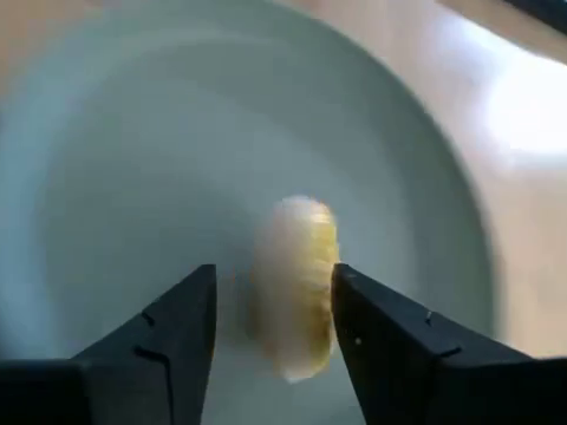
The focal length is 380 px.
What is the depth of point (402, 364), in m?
0.067
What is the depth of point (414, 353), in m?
0.063
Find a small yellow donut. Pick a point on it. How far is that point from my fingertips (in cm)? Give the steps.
Where the fingertips would meet: at (275, 279), depth ≈ 10.9 cm
Small yellow donut: at (297, 289), depth ≈ 10.5 cm
Ahead = object depth - fingertip depth = 10.5 - 10.9 = -0.4 cm
Right of the fingertips ≈ 0.6 cm
Down from the fingertips ≈ 0.2 cm
Total distance = sqrt(ahead^2 + right^2 + down^2) = sqrt((-0.4)^2 + 0.6^2 + 0.2^2) = 0.7 cm
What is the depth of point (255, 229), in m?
0.142
